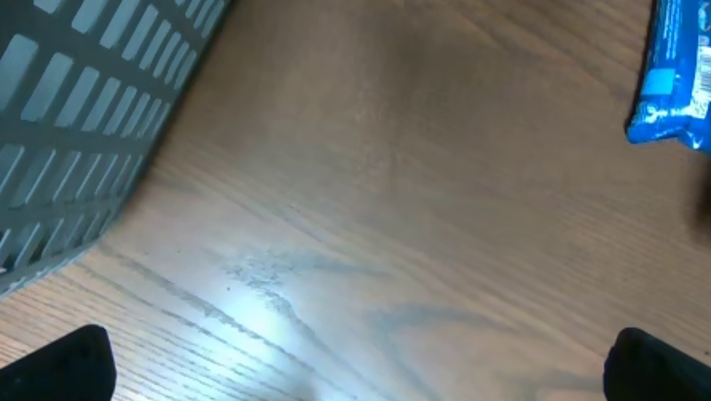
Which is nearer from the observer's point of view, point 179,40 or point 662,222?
point 179,40

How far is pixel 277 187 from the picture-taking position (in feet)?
1.228

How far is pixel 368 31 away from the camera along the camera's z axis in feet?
1.223

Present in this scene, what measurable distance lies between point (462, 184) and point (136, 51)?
9.14 inches

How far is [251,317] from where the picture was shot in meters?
0.376

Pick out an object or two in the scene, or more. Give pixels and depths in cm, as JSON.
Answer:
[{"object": "blue packet", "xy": [697, 21], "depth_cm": 34.2}, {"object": "basket wall", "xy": [34, 93], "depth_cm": 17.7}]

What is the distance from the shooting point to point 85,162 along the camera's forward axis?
25.4 centimetres

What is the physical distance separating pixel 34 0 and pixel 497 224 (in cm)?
30.9

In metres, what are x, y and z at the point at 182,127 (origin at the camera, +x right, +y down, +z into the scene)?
(-0.125, -0.053, 0.373)

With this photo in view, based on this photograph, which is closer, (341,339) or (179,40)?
(179,40)

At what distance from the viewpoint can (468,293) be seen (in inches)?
14.79

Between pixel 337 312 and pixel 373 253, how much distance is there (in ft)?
0.161

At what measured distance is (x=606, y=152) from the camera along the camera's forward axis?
374 millimetres

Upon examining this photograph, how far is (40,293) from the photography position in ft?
1.226

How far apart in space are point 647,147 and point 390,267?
0.207 m

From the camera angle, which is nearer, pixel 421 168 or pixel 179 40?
pixel 179 40

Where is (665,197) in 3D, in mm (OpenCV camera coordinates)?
(225, -2, 375)

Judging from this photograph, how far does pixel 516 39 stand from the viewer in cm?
37.3
